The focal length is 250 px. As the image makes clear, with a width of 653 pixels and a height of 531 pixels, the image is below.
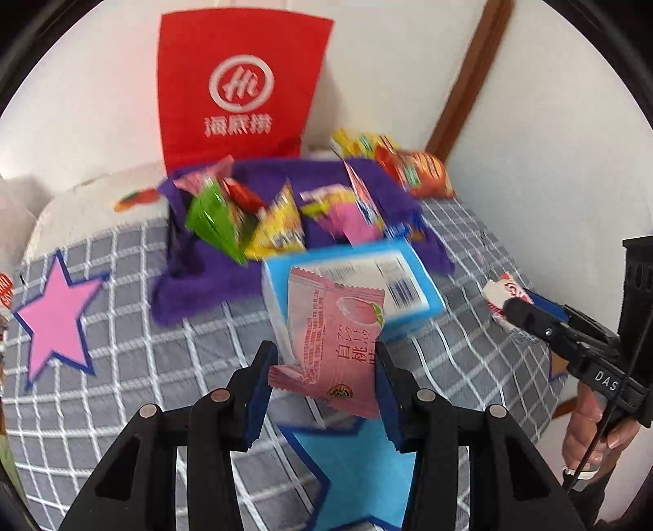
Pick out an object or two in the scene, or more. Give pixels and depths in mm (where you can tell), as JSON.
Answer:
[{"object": "blue tissue pack", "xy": [412, 286], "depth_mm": 225}, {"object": "purple cloth basket", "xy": [286, 180]}, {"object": "pink peach snack packet", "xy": [333, 343], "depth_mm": 107}]

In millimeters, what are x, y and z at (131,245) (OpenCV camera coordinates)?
(-230, -46, 238)

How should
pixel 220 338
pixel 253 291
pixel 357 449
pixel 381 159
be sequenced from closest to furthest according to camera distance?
pixel 357 449
pixel 220 338
pixel 253 291
pixel 381 159

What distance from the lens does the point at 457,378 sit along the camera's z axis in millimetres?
239

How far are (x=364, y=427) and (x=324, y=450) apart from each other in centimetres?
4.2

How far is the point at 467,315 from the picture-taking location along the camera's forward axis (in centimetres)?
30.0

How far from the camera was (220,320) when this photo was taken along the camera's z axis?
0.732 feet

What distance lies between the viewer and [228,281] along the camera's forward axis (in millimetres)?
212

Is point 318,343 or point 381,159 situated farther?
point 381,159

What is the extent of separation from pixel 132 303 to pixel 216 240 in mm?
115

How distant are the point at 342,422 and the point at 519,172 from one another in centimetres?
67.9

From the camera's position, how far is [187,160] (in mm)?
301

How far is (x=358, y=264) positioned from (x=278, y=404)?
0.141 metres

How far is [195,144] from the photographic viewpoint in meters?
0.289

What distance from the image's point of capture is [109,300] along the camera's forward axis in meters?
0.196

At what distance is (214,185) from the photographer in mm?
228

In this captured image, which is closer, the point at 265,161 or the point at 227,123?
the point at 227,123

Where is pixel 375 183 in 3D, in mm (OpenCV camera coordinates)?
(89, -167, 389)
